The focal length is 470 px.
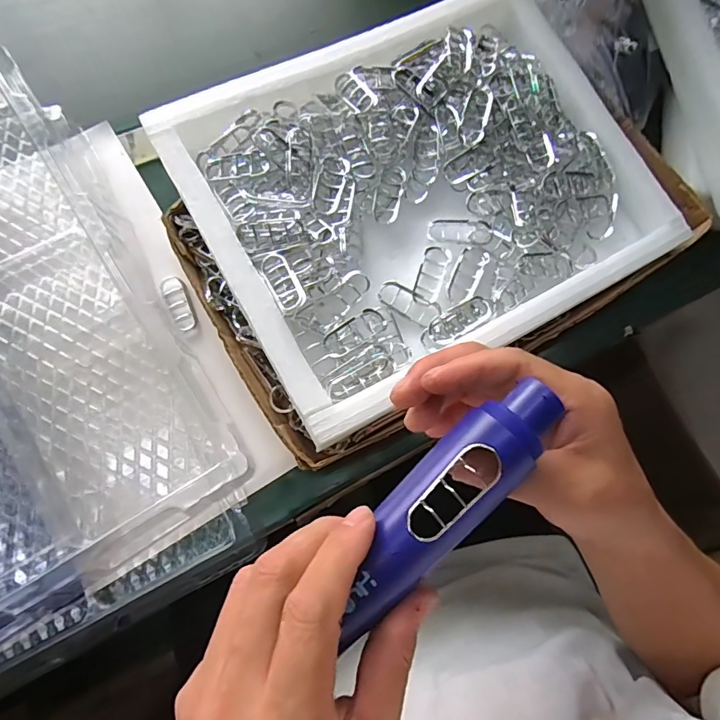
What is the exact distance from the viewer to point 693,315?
0.753m

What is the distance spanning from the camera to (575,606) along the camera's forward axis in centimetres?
42.0

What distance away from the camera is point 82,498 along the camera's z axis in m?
0.314

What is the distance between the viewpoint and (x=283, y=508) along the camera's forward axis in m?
0.377

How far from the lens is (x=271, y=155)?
372mm

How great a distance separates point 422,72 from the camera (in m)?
0.396

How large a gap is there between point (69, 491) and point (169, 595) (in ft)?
0.343

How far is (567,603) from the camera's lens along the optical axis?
1.390ft

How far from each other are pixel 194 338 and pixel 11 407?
0.133 m

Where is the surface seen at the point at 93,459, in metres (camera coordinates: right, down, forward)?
(-0.175, 0.066, 0.318)

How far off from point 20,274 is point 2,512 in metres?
0.167

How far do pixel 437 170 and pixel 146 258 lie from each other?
0.846 feet

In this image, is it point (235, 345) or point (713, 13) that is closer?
point (235, 345)

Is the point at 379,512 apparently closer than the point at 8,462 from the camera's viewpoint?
Yes

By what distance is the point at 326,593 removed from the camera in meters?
0.176

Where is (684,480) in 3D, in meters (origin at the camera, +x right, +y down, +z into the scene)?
(0.520, 0.192, 0.736)

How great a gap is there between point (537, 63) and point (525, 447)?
381 mm

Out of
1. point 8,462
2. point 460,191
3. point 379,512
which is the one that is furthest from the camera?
point 460,191

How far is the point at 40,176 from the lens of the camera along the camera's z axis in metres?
0.374

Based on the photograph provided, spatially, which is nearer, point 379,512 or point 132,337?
point 379,512

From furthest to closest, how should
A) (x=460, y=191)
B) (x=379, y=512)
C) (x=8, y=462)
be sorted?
1. (x=460, y=191)
2. (x=8, y=462)
3. (x=379, y=512)

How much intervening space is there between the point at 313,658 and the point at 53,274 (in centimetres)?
32.6

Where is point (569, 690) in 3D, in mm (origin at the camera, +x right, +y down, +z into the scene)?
(131, 205, 286)
